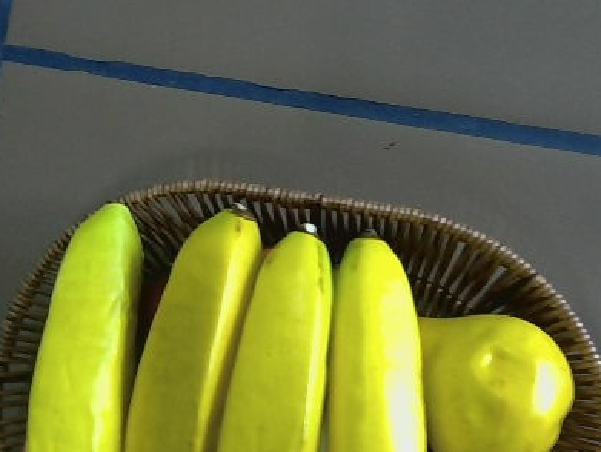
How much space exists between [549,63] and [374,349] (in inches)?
7.18

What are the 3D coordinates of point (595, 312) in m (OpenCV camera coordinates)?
(0.152, 0.045, 0.359)

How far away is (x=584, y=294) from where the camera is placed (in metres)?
0.360

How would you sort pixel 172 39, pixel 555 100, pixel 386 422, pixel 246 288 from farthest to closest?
pixel 172 39, pixel 555 100, pixel 246 288, pixel 386 422

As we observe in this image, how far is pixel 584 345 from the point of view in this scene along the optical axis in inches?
12.52

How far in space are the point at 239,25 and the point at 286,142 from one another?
7.2cm

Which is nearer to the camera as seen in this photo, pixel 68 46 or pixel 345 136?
pixel 345 136

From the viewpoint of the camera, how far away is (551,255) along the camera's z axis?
1.193 feet

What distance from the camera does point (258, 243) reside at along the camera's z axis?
325mm

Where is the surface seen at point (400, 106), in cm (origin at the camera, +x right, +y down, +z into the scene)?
(5.4, -6.5, 38.1)

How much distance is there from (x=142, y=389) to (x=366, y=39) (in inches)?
8.48

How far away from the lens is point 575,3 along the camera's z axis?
0.363 meters

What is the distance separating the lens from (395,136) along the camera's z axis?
1.252 feet

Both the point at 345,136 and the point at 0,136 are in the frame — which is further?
the point at 0,136

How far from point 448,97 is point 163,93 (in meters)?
0.161

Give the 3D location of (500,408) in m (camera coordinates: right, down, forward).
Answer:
(0.082, 0.074, 0.288)

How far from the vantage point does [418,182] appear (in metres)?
0.379

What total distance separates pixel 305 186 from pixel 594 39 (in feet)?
0.562

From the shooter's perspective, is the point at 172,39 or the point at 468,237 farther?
the point at 172,39

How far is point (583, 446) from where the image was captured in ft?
1.080

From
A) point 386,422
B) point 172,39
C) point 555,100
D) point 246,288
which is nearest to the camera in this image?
point 386,422

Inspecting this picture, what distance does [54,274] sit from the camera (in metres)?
0.383

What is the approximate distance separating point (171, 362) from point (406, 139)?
171mm
